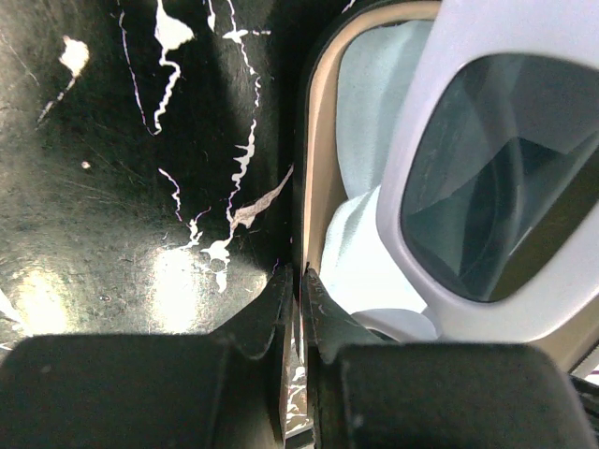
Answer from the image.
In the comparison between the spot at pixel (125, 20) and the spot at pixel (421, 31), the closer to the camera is the spot at pixel (125, 20).
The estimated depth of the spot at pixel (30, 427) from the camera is 2.9cm.
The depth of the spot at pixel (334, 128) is 11.6cm.
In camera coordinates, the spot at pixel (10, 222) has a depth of 9.2cm.
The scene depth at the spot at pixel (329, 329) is 8.5cm.
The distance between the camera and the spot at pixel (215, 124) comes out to 10.0cm.
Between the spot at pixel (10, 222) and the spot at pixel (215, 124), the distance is 5.8cm.
